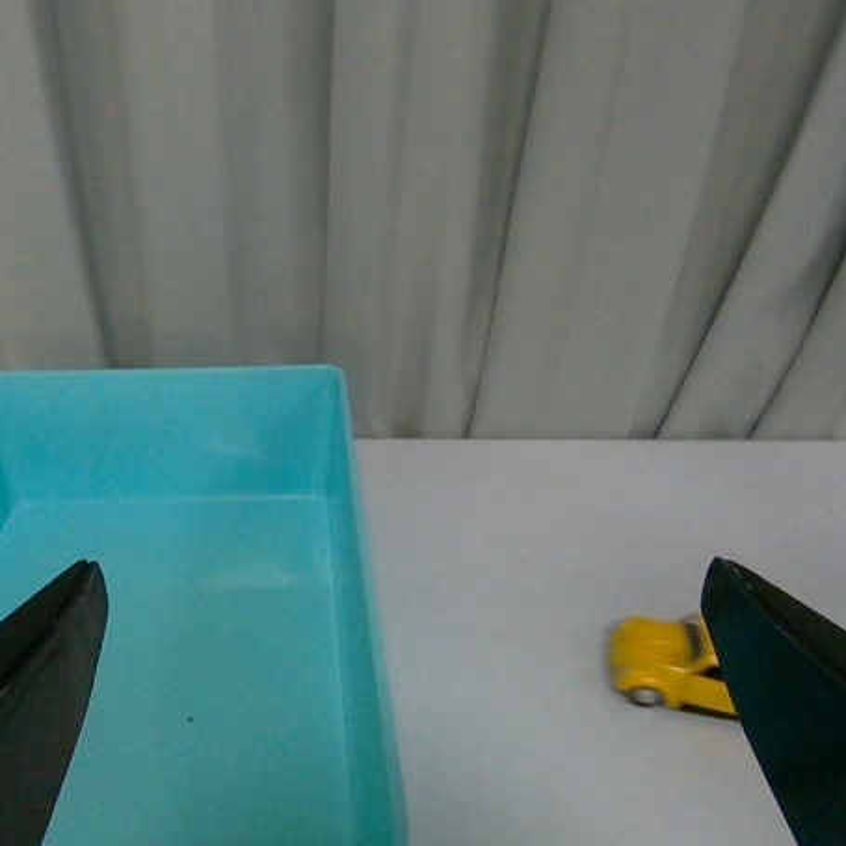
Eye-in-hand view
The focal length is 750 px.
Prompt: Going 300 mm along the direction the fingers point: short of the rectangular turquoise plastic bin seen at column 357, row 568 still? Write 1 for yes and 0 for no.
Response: 0

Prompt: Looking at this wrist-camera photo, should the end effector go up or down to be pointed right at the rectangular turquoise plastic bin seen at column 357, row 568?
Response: down

